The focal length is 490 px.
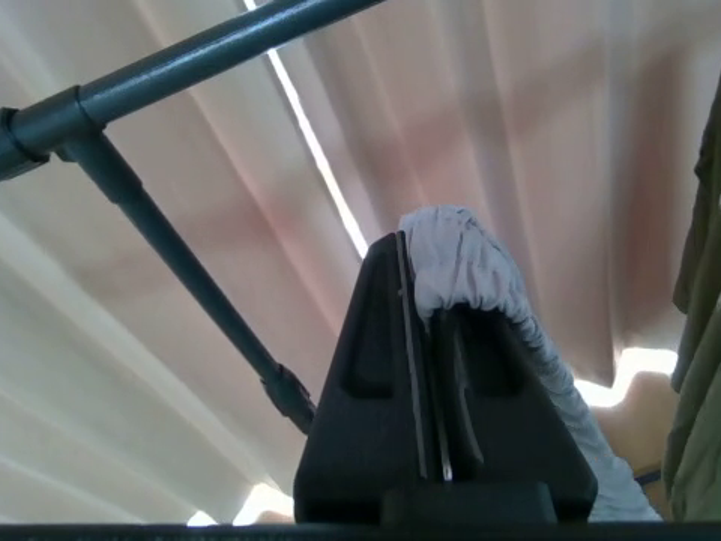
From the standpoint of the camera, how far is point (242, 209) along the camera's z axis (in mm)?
587

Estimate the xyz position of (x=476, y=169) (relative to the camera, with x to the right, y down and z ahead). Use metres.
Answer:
(0.145, -0.126, 0.602)

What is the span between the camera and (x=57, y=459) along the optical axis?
0.88m

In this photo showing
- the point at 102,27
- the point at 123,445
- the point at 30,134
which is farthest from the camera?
the point at 123,445

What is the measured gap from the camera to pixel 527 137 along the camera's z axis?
589 millimetres

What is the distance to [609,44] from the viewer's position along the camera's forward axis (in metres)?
0.53

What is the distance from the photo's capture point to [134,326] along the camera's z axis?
0.70m

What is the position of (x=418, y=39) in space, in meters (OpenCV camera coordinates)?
(0.059, -0.231, 0.487)

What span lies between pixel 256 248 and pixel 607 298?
0.61 m

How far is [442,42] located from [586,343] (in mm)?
662

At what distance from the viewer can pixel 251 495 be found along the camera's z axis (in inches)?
42.50

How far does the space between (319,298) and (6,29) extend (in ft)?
1.44

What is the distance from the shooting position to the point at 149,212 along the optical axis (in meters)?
0.31

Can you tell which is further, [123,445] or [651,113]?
[123,445]

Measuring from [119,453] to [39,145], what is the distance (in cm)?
78.5

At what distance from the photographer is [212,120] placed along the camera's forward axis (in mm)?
511

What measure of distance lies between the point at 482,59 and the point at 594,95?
15.9 centimetres

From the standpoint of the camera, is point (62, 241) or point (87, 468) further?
point (87, 468)

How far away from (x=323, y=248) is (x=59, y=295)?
0.35m

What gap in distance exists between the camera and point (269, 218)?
1.960 ft

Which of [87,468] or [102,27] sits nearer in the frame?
[102,27]

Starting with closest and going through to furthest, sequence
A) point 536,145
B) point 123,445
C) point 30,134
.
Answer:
1. point 30,134
2. point 536,145
3. point 123,445

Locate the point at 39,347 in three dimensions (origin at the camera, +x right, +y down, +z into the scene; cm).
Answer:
(-45.2, 10.9, 70.2)
